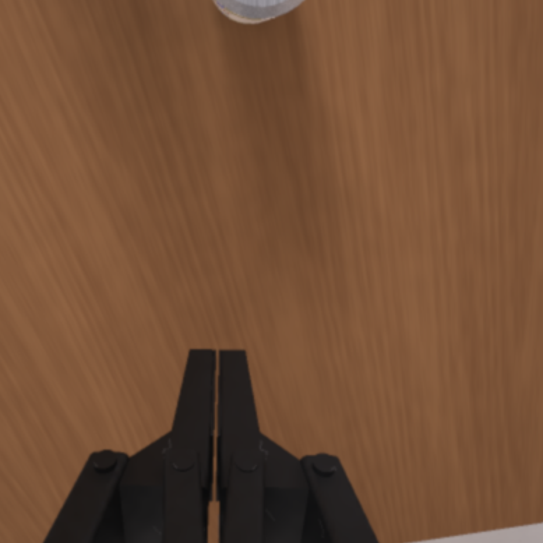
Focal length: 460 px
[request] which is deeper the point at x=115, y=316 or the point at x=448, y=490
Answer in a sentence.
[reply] Between the point at x=448, y=490 and the point at x=115, y=316, the one that lies farther from the camera is the point at x=448, y=490.
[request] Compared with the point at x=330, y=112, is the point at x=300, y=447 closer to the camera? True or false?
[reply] false
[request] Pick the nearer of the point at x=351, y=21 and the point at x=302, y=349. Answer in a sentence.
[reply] In the comparison between the point at x=351, y=21 and the point at x=302, y=349, the closer to the camera is the point at x=351, y=21.
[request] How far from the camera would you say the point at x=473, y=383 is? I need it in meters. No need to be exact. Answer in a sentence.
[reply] As far as I can tell, the point at x=473, y=383 is 0.46 m from the camera.
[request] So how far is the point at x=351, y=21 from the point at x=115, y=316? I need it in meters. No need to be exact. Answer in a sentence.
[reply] The segment joining the point at x=351, y=21 and the point at x=115, y=316 has a length of 0.29 m.
